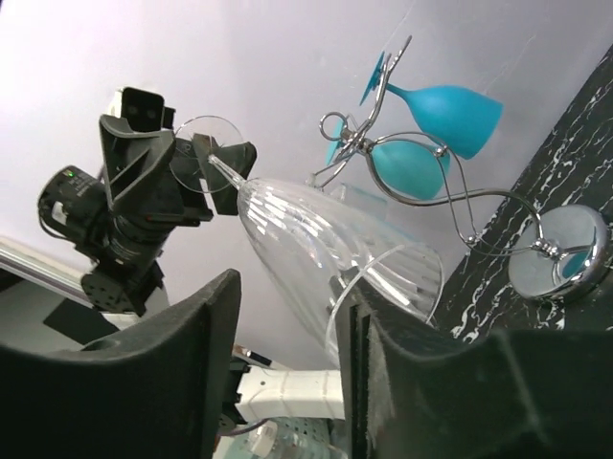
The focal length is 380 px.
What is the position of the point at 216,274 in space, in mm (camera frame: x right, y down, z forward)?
(-187, 87, 780)

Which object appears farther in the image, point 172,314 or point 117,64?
point 117,64

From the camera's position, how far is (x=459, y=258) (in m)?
0.735

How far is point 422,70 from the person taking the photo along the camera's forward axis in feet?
2.171

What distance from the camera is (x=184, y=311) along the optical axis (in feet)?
0.315

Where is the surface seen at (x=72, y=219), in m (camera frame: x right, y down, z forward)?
(-0.226, -0.013, 0.360)

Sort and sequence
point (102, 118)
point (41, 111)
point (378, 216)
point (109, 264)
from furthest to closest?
point (41, 111)
point (378, 216)
point (109, 264)
point (102, 118)

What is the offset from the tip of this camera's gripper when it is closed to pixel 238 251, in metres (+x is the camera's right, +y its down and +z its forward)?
(-0.132, 0.022, 0.614)

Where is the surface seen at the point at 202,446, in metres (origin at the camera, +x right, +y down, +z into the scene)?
(-0.027, 0.056, 0.098)

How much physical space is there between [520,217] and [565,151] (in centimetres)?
12.2

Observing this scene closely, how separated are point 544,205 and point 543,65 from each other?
266mm

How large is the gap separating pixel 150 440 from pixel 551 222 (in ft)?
1.910

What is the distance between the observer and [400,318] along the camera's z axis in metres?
0.093

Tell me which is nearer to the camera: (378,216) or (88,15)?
(378,216)

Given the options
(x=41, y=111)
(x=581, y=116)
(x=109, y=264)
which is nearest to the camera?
(x=109, y=264)

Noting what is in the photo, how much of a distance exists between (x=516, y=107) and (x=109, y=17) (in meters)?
0.737

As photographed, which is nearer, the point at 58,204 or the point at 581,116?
the point at 58,204

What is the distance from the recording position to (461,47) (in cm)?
64.9

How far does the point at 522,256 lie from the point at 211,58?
603 mm

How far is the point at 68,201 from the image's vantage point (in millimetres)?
357

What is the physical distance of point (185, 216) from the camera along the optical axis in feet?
1.078

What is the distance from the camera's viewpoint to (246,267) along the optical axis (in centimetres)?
77.3

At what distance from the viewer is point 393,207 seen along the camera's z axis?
73.3 cm

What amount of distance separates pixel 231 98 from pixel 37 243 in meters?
0.503

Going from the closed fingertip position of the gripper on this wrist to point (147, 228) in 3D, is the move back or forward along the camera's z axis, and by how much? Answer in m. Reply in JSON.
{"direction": "forward", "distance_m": 0.191}

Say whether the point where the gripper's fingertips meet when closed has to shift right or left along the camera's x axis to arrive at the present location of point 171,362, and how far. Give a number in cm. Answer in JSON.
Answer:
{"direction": "left", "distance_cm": 1.8}

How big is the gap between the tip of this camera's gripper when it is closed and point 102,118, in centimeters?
26.7
